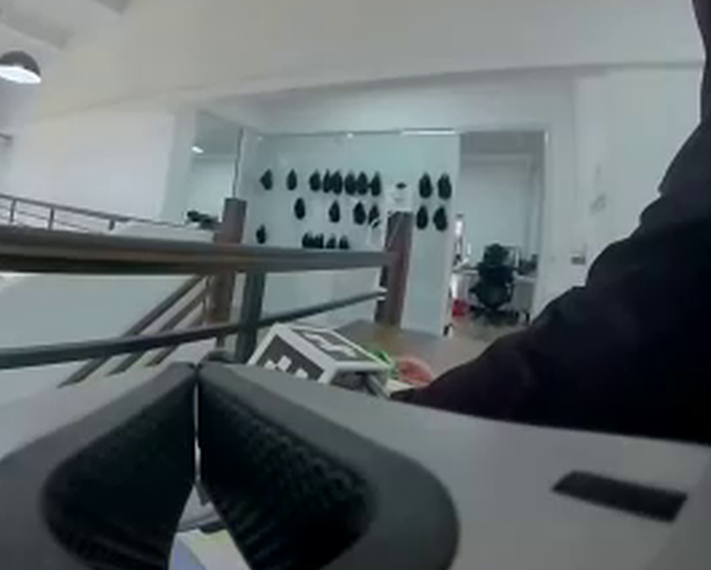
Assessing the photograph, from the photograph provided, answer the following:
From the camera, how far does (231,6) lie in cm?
301.4

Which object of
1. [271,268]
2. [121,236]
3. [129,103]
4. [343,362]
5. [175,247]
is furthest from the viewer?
[129,103]

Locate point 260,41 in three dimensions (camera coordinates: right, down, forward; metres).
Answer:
(-0.680, -2.019, 2.940)

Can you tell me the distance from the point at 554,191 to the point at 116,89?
4.73 meters

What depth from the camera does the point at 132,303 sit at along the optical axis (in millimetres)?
2498

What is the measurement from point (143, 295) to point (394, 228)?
1.75m

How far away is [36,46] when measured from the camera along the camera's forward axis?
3.75 metres

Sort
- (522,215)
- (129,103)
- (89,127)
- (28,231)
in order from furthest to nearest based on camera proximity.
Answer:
(522,215) → (89,127) → (129,103) → (28,231)

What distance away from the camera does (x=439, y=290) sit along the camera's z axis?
14.976ft

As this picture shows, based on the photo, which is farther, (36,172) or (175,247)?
(36,172)

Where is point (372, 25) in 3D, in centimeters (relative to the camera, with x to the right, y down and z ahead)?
(24.4, -181.6, 263.1)

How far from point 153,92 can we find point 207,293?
2.16 m

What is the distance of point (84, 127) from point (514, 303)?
22.313 feet

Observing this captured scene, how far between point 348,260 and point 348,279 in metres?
2.64

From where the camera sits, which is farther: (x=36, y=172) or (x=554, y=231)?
(x=36, y=172)

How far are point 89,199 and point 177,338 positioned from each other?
432.4 cm

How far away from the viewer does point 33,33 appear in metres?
3.38

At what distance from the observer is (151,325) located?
8.778 ft

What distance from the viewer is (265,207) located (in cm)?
519.4

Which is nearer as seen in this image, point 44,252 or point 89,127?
point 44,252

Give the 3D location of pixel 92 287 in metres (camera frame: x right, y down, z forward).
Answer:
(-1.567, 0.092, 2.156)

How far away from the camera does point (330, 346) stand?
0.30 m

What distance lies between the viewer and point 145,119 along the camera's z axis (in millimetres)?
3749
